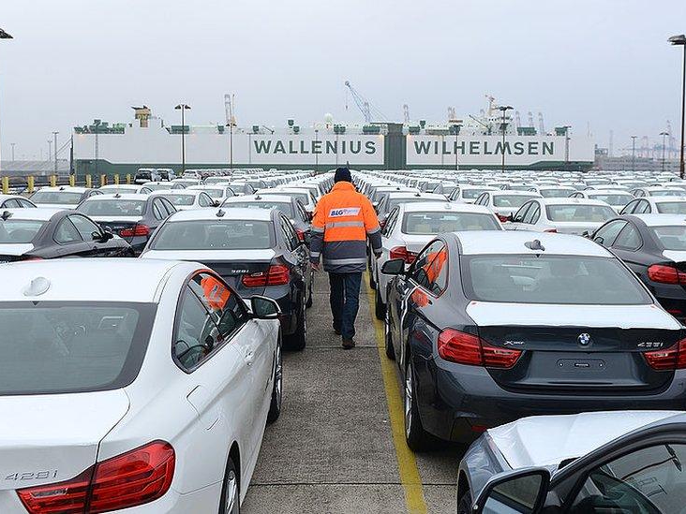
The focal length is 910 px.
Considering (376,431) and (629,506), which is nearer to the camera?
(629,506)

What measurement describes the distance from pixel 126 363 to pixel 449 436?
228 centimetres

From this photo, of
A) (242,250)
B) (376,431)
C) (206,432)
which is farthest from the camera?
(242,250)

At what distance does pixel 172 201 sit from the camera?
70.8 ft

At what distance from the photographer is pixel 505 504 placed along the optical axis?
10.2 feet

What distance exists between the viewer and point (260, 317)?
5594 millimetres

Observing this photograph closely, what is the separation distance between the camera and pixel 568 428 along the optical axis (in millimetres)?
3802

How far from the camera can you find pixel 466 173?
6462 cm

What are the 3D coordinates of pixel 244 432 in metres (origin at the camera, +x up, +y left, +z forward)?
(-0.86, 0.49, 4.45)

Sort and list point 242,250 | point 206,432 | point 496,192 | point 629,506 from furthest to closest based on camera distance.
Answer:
point 496,192 > point 242,250 > point 206,432 > point 629,506

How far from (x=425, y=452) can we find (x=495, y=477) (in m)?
2.82

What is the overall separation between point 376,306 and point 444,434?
662 centimetres

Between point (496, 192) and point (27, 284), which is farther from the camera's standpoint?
point (496, 192)

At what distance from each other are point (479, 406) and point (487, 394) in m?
0.09

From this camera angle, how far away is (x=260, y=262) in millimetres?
8548

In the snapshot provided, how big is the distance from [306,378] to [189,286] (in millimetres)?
3684

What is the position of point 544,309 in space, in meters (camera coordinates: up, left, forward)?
(-0.31, -1.18, 5.32)

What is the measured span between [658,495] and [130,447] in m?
1.67

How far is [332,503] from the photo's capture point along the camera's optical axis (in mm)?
5094

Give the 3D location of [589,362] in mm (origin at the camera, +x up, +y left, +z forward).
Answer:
(-587, -1368, 5014)

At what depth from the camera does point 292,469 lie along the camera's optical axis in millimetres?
5653

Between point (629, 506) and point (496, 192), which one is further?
point (496, 192)

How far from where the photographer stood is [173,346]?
3841mm
